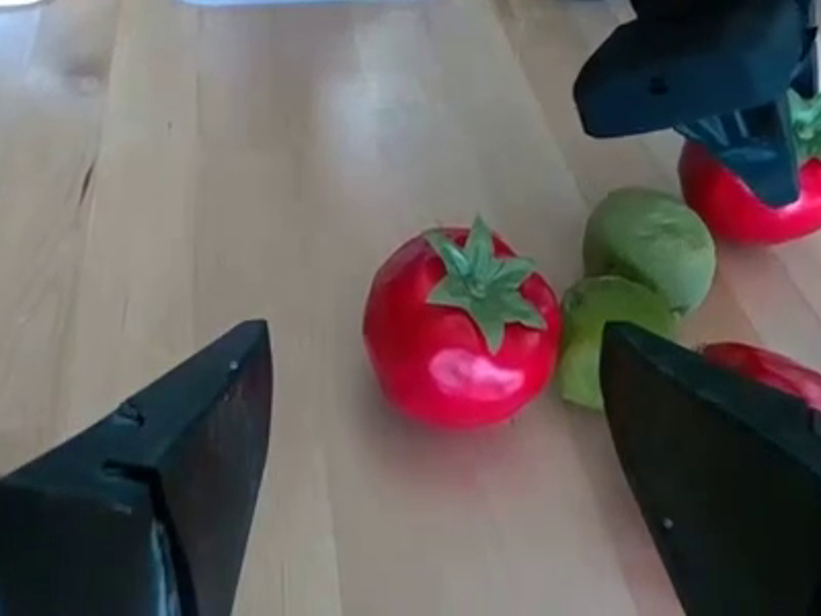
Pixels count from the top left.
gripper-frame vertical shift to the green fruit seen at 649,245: 3.6 cm down
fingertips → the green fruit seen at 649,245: 18.5 cm
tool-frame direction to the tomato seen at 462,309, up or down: down
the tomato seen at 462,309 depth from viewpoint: 20.9 cm
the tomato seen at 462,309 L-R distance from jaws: 1.6 cm right
